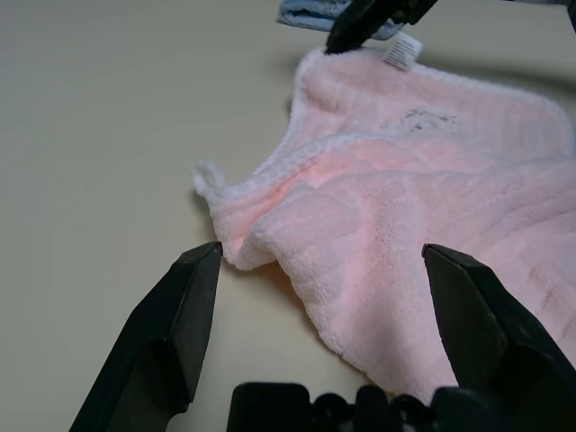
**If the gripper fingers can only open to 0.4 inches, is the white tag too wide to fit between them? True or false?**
true

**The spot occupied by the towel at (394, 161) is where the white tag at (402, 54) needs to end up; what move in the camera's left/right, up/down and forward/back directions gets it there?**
1.4 inches to the left, 4.5 inches down and 3.7 inches back

